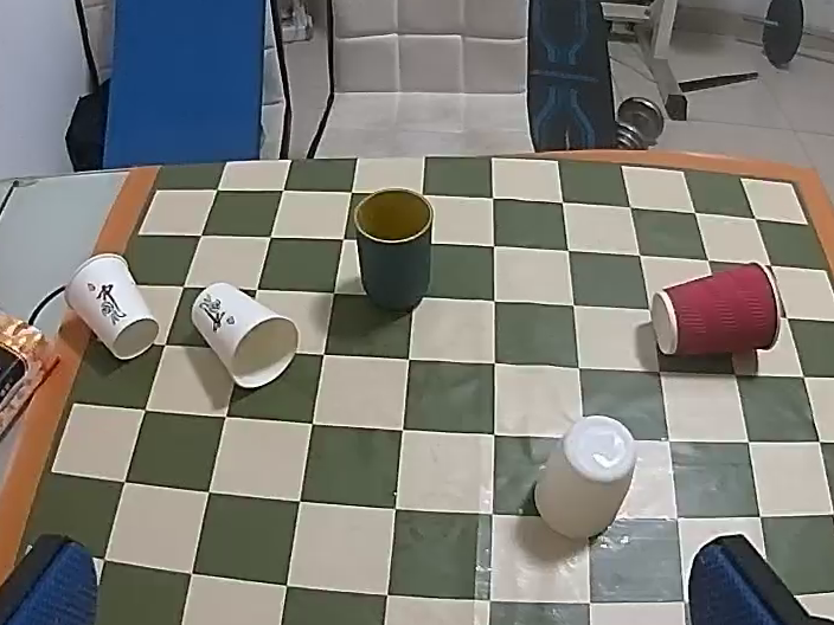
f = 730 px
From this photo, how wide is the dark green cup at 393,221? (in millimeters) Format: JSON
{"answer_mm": 66}
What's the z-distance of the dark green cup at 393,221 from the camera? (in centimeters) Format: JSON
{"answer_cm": 69}
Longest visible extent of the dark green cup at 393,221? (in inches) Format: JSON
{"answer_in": 5}
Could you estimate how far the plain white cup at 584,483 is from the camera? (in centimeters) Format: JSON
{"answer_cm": 52}
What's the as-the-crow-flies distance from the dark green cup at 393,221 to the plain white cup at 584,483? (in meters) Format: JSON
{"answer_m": 0.31}
